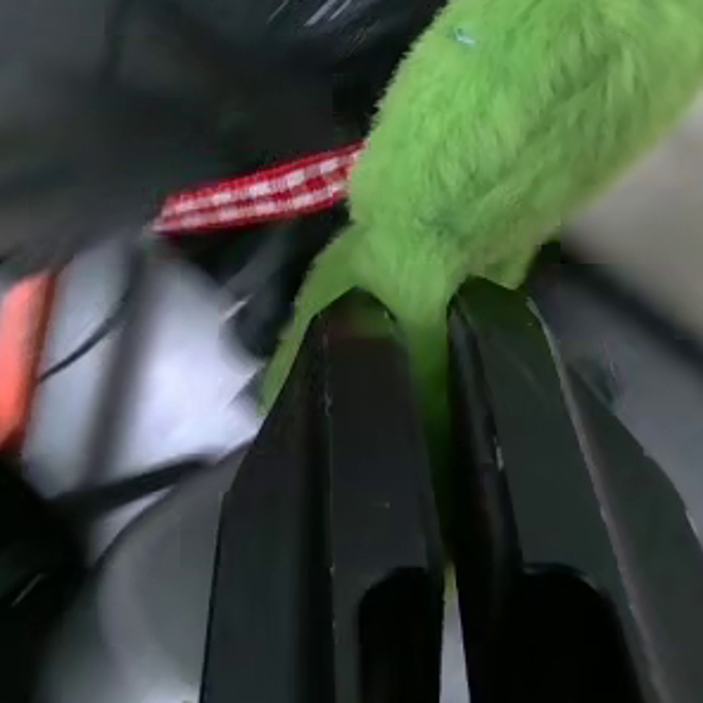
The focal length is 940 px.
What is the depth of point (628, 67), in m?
0.083
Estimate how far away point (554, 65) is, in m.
0.082
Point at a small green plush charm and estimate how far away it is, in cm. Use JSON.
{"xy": [573, 53], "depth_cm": 8.1}
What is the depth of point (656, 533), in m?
0.065
